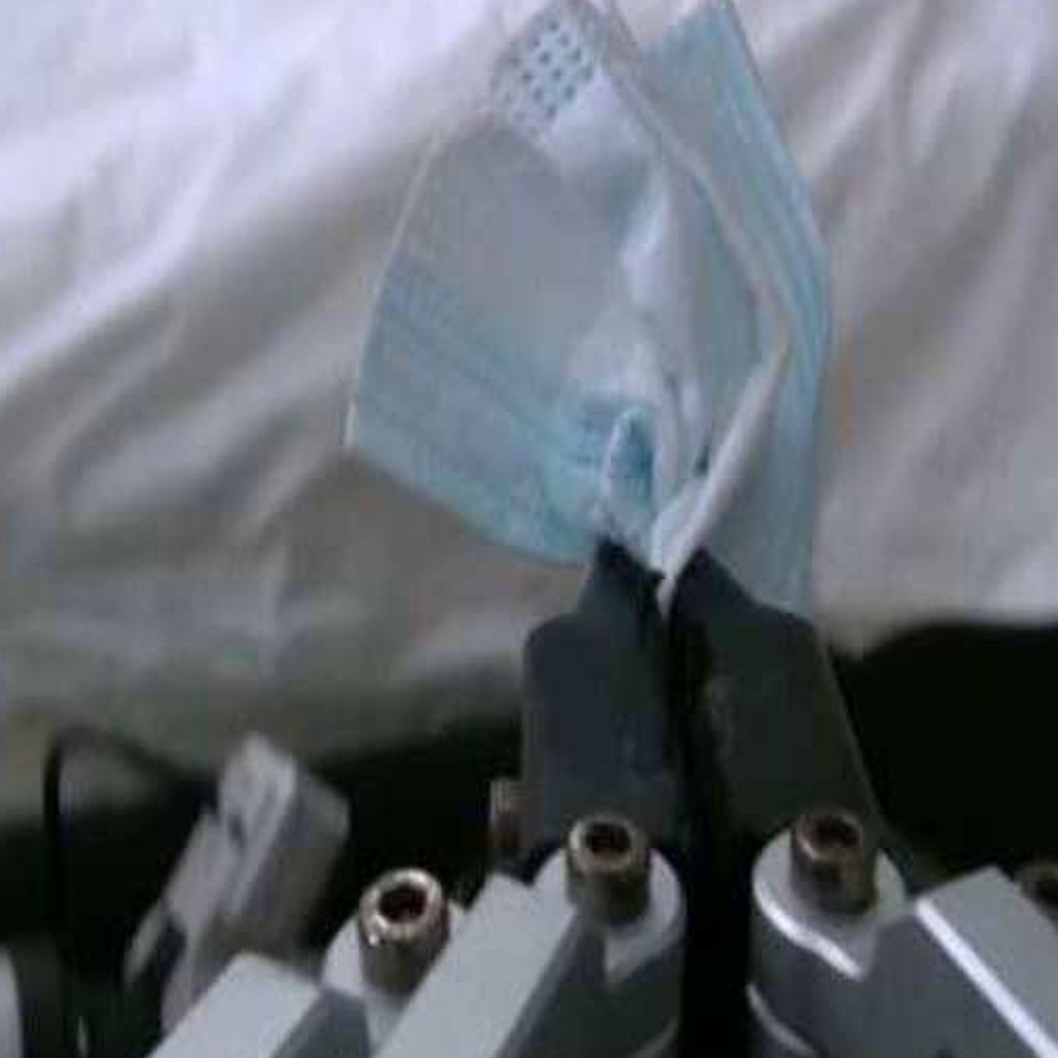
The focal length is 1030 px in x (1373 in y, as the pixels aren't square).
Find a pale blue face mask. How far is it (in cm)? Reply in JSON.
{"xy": [593, 362], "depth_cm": 13.4}
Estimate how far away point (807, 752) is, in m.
0.104
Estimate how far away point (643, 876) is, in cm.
9.0
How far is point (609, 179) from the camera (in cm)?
13.3
